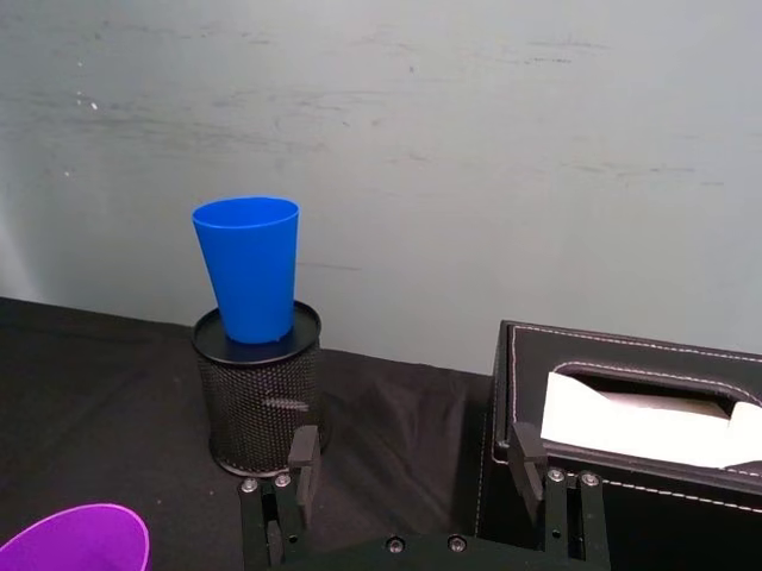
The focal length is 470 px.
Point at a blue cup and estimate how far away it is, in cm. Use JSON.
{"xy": [247, 232], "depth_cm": 25.6}
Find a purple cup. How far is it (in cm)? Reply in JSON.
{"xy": [99, 535], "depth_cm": 20.8}
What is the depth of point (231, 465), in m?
0.32
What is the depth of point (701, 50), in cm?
53.9
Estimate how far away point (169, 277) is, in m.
0.85
